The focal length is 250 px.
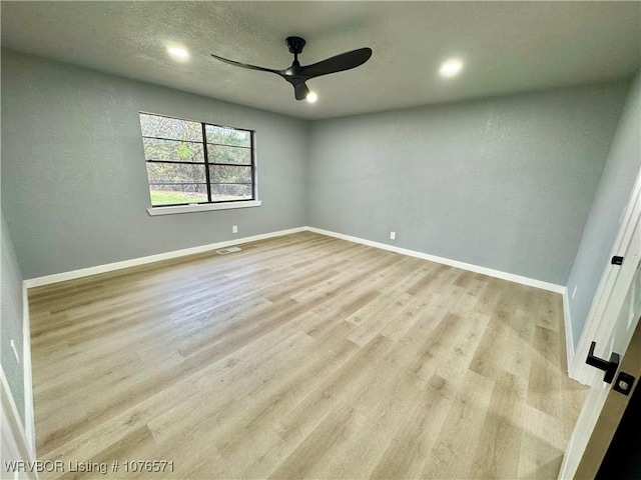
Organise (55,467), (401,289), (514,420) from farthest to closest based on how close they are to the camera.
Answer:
1. (401,289)
2. (514,420)
3. (55,467)

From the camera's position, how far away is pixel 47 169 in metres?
2.69

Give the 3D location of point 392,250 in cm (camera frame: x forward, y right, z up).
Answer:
(448, 129, -19)

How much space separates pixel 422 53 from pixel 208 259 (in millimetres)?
3610

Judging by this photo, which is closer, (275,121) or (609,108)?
(609,108)

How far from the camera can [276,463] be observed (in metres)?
1.17

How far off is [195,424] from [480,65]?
3.54 m

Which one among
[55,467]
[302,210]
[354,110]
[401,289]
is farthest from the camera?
[302,210]

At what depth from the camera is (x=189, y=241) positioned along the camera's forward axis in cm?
396

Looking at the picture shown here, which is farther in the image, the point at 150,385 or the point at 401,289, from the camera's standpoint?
the point at 401,289

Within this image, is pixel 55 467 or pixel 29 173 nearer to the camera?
pixel 55 467

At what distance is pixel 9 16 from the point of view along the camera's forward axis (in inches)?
70.5

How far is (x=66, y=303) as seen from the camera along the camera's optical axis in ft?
8.07

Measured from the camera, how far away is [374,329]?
2.20m

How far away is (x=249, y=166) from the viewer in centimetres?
459

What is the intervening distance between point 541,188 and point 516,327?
181 centimetres

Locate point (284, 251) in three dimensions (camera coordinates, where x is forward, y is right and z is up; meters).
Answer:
(4.29, -0.61, -0.20)

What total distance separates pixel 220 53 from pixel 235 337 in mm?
2550

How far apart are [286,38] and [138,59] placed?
1.62m

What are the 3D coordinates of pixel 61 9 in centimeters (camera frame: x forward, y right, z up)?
(172, -179, 160)

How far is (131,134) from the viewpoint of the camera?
10.3 ft

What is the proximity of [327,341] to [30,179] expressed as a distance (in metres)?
3.48

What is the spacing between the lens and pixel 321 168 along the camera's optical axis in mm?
5273
